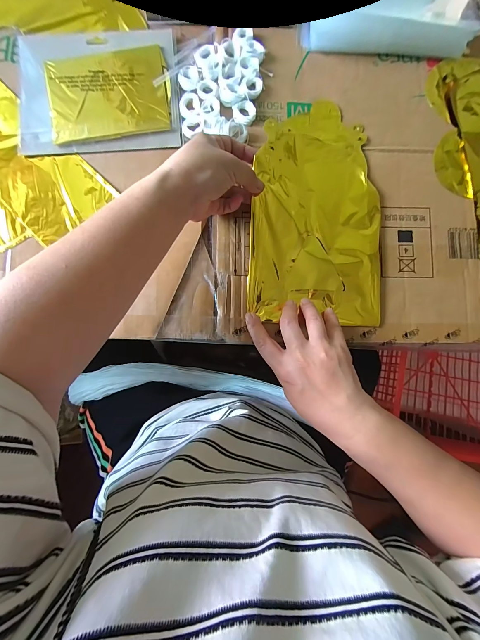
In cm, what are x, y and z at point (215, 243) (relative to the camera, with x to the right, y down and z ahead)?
(-3.0, -9.4, 32.5)

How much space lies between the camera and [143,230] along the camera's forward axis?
0.220 metres

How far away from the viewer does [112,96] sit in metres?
0.332

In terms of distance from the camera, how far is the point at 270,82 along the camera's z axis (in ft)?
1.142

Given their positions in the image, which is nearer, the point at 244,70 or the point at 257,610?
the point at 257,610

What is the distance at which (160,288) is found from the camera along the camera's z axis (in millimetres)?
312

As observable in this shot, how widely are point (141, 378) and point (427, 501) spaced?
418mm

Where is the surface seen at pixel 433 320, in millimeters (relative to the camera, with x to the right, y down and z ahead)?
(237, 1, 321)

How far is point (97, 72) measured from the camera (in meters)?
0.337

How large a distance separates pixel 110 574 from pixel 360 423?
0.694 feet

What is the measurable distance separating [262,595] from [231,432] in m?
0.177

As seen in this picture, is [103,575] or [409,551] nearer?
[103,575]

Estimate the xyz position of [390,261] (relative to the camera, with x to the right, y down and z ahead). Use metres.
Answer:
(0.186, -0.073, 0.326)

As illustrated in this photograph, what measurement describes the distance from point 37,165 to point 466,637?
1.909ft

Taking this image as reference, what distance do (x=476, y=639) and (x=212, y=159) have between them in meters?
0.390

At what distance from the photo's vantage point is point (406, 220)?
0.331 meters

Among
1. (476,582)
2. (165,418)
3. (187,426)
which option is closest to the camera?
(476,582)

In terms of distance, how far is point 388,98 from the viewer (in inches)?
13.73

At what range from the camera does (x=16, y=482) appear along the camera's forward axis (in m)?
0.145

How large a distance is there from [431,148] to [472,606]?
0.453 metres

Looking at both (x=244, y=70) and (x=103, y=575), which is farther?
(x=244, y=70)

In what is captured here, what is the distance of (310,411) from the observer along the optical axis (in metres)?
0.258

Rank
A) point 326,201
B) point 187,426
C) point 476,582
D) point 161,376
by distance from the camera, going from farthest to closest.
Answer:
1. point 161,376
2. point 187,426
3. point 326,201
4. point 476,582
